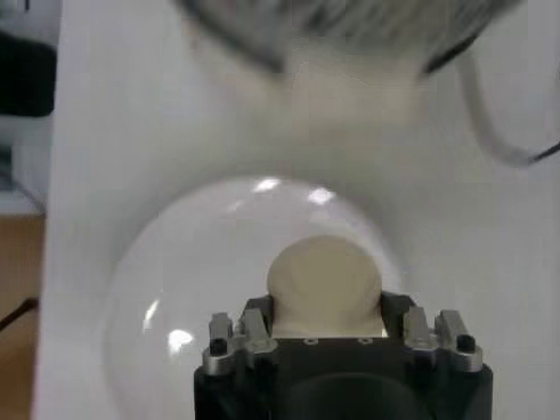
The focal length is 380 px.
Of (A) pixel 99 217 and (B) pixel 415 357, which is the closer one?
(B) pixel 415 357

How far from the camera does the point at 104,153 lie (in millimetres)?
401

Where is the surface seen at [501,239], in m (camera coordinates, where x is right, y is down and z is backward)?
(0.268, 0.035, -0.431)

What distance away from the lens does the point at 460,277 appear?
1.397 ft

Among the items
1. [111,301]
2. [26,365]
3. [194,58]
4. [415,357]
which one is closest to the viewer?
[415,357]

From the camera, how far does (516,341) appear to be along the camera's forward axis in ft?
1.41

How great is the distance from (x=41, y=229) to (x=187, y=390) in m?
0.89

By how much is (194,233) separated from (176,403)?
0.582 feet

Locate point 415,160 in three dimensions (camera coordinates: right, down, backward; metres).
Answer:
(0.159, -0.058, -0.428)

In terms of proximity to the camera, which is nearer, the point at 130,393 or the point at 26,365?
the point at 130,393

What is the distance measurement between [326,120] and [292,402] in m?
0.34

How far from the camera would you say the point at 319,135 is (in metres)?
0.42

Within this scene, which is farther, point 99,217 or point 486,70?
point 486,70

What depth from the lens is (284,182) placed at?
389 millimetres

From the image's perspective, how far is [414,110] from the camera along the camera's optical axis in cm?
43.0

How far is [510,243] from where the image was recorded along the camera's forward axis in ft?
1.42

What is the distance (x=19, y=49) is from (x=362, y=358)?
3.201 feet

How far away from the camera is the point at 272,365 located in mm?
148

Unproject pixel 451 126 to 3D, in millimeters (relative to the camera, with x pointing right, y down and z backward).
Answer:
(204, -100, -432)

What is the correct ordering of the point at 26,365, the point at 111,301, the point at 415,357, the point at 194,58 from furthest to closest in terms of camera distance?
1. the point at 26,365
2. the point at 194,58
3. the point at 111,301
4. the point at 415,357

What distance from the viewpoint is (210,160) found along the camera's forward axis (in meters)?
0.41

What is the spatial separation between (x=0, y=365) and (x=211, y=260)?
1.02 meters

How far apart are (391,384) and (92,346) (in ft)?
1.17
